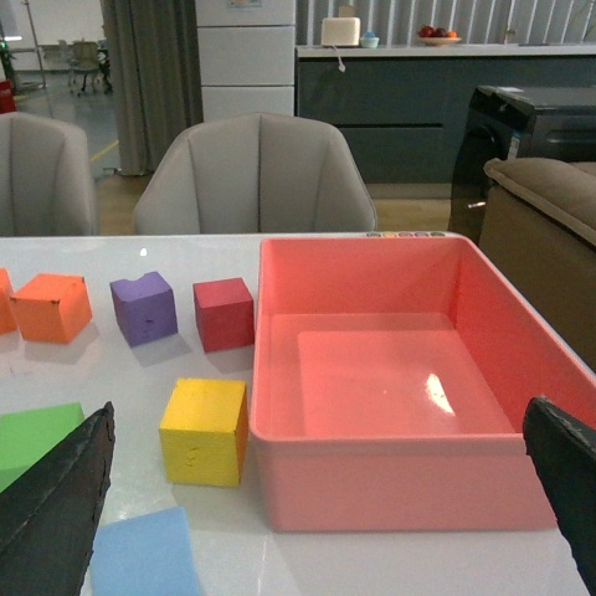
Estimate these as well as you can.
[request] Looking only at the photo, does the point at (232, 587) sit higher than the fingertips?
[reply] No.
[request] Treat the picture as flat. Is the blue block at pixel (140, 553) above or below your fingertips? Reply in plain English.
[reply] In the picture, the blue block at pixel (140, 553) is below the fingertips.
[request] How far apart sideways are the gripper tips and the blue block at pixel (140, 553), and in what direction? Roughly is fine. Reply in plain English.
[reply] For the fingers to line up with the blue block at pixel (140, 553), the hand should shift 8 cm to the left.
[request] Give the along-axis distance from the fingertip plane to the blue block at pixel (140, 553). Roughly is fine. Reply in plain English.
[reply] The fingertips would come level with the blue block at pixel (140, 553) after a forward move of 10 cm.
